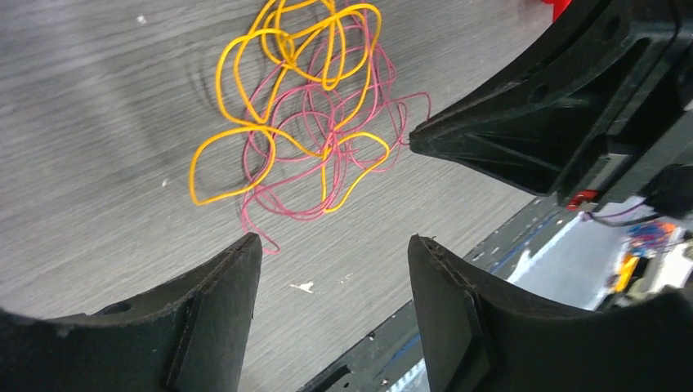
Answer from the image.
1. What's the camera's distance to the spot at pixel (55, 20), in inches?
approximately 5.1 inches
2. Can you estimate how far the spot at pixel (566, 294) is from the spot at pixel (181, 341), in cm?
approximately 80.0 centimetres
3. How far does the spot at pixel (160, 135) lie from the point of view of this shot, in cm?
approximately 16.5 centimetres
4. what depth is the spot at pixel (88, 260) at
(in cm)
approximately 16.6 centimetres
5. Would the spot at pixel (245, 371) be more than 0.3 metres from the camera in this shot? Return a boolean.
false
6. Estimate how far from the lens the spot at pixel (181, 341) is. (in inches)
approximately 2.8 inches
